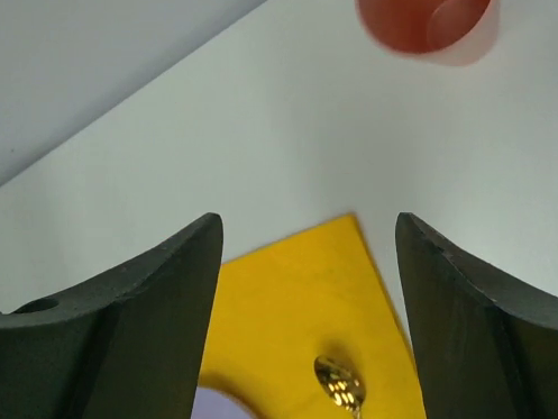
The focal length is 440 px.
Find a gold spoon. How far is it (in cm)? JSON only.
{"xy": [339, 381], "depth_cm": 40.9}
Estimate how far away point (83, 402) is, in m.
0.062
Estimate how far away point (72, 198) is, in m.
0.617
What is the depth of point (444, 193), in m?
0.379
